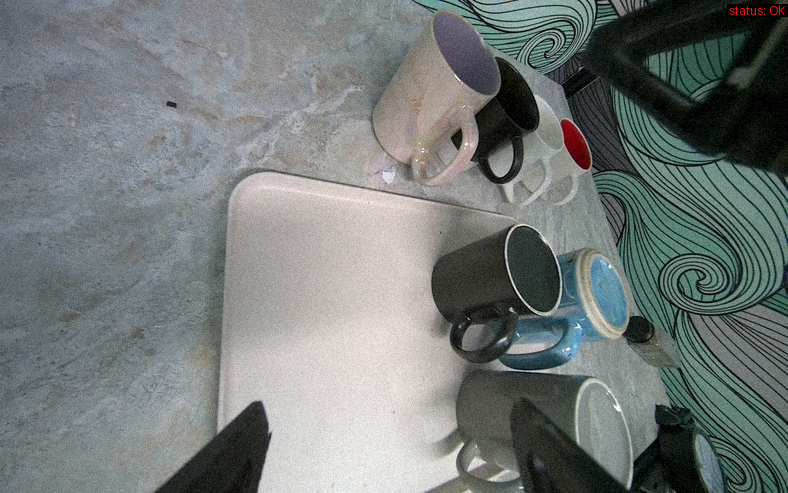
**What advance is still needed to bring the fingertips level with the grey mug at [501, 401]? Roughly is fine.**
In the pointing direction, the distance still to close between the jaws and the grey mug at [501, 401] is 105 mm.

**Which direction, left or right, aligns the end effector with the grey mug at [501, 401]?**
Relative to the end effector, the grey mug at [501, 401] falls on the right.

